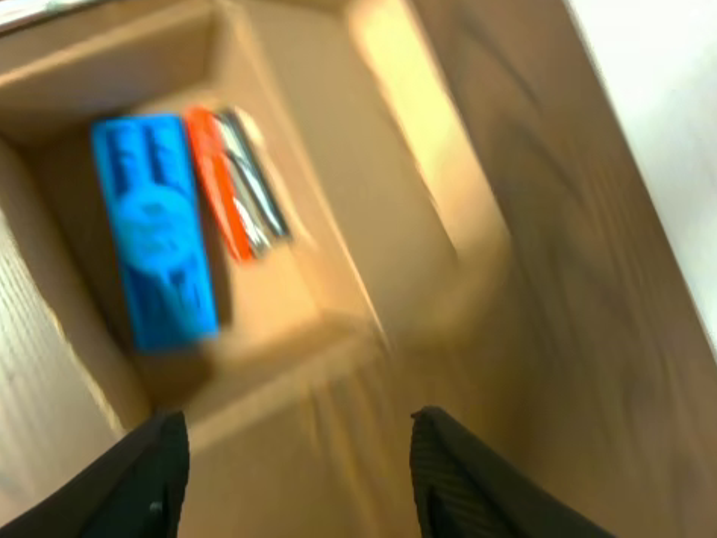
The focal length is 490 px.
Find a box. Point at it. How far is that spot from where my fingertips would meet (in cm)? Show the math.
Where the fingertips would meet: at (294, 443), depth ≈ 9.5 cm
Box: at (258, 55), depth ≈ 24.6 cm
Forward = object depth - fingertip depth = 24.6 - 9.5 = 15.1 cm
Right of the fingertips ≈ -1.8 cm
Down from the fingertips ≈ -13.9 cm
Distance = √(forward² + right² + down²) = √(15.1² + (-1.8)² + (-13.9)²) = 20.6 cm
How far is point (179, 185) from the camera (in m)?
0.308
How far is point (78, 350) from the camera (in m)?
0.227
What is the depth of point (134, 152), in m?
0.306
